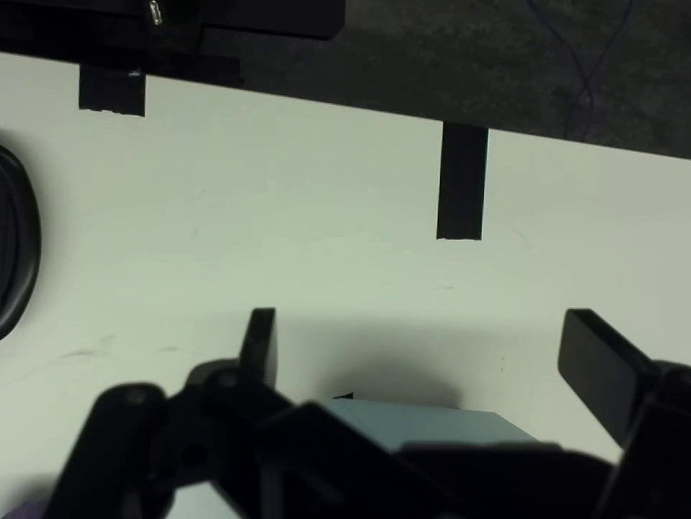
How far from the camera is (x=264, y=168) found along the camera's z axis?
0.459m

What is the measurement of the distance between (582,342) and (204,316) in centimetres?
35.8

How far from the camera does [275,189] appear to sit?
46.3 centimetres

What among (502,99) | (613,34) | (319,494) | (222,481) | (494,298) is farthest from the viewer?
(613,34)

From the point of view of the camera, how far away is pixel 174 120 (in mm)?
431

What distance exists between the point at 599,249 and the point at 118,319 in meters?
0.489

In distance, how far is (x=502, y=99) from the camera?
1.339 m

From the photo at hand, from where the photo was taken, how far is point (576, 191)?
567 mm

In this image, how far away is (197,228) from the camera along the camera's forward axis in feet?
1.459

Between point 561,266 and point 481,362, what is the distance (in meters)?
0.132

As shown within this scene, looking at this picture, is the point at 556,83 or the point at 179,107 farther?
the point at 556,83

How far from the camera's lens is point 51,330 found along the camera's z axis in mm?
414

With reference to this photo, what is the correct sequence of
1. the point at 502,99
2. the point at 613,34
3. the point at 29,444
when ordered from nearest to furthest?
the point at 29,444 → the point at 502,99 → the point at 613,34

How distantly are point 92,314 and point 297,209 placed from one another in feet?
0.638

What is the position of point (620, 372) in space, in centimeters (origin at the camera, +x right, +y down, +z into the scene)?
(6.6, 2.7, 13.3)

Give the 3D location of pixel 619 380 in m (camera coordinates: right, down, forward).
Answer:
(0.066, 0.030, 0.133)

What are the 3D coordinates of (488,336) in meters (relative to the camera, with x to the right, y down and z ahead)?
(0.145, 0.079, 0.551)

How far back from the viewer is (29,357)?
16.15 inches

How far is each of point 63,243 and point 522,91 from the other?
4.024 feet

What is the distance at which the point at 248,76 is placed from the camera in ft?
3.727

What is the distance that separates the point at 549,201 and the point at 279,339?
310 mm

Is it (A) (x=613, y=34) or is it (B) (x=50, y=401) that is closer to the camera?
(B) (x=50, y=401)

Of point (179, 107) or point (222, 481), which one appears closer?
point (222, 481)
